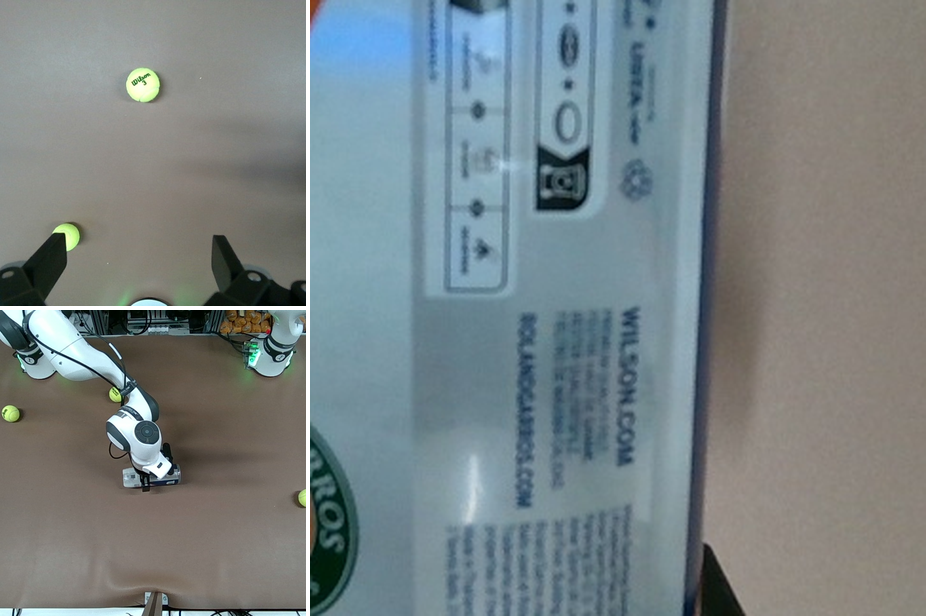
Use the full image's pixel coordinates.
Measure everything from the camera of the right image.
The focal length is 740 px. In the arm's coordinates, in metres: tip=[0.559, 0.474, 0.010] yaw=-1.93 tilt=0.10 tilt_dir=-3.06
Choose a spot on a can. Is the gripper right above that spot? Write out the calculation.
Can: at (478, 291)
Where the gripper would land: (489, 561)
Error right in the image ≈ 0.002 m
Error up in the image ≈ 0.078 m
Image right, in the arm's axes = (cos(yaw), sin(yaw)) = (cos(-1.93), sin(-1.93)) = (-0.352, -0.936)
Image up, in the arm's axes = (-sin(yaw), cos(yaw)) = (0.936, -0.352)
Move = error right × image right + error up × image up = 0.002 × (-0.352, -0.936) + 0.078 × (0.936, -0.352) = (0.072, -0.029) m
Target = tip + move = (0.559, 0.474) + (0.072, -0.029) = (0.631, 0.445) m
Distance to move = √(0.072² + (-0.029)²) = 0.078 m
Lined up (within 0.02 m)? 0.078 ≥ 0.02, so no
